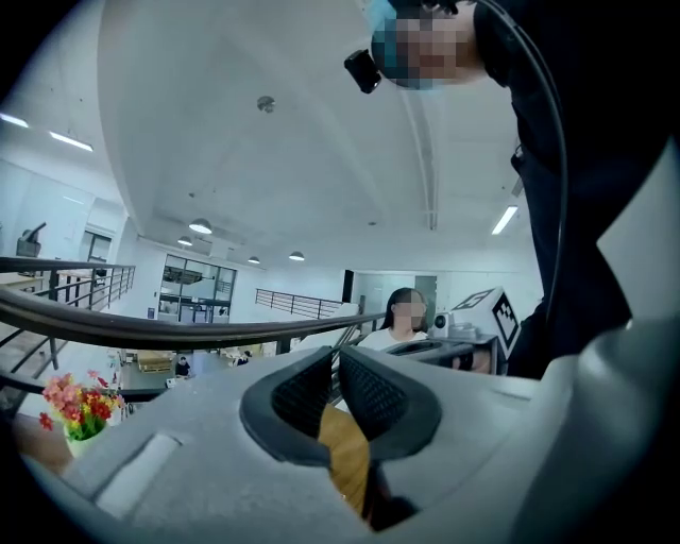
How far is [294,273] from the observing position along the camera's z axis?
720.8cm

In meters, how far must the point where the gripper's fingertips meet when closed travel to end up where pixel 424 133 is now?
2.874

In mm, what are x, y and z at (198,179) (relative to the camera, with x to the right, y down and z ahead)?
(-3139, -2055, 2668)

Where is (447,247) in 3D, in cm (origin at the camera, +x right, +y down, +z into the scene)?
(349.7, -71.1, 445.5)

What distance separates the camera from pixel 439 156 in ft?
6.591

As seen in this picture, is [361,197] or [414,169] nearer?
[414,169]

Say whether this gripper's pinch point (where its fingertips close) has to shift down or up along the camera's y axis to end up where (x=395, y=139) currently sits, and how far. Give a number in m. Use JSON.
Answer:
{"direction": "up", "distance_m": 2.121}

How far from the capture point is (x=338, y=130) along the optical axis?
202.2 cm

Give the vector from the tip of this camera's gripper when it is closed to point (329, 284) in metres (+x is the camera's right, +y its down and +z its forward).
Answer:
(-0.298, 0.559, 6.526)

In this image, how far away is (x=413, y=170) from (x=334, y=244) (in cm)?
416.5

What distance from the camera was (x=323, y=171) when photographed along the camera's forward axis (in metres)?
2.912

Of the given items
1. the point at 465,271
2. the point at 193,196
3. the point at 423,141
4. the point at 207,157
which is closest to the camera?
the point at 423,141

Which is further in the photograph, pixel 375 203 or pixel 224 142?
pixel 375 203

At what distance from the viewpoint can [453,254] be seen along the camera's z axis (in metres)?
4.337

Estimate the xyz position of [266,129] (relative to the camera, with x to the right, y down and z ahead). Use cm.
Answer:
(-111.4, -222.2, 192.9)

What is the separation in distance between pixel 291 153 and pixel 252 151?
73.4 cm

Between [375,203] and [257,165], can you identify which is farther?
[375,203]

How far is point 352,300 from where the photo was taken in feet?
22.783

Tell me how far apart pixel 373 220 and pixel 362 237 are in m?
1.156

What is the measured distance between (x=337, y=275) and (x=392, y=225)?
302.0 centimetres

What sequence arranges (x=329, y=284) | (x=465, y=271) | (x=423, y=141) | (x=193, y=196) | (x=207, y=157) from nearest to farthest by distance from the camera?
(x=423, y=141)
(x=207, y=157)
(x=193, y=196)
(x=465, y=271)
(x=329, y=284)

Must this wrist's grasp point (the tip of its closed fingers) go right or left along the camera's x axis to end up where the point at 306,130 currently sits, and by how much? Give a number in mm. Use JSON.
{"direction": "left", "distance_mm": 480}

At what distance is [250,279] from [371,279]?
6085 millimetres

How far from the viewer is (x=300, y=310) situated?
6.672 metres

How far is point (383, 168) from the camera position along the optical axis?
8.909 ft

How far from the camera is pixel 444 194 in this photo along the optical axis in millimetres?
2984

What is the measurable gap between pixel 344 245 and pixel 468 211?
420.7 centimetres
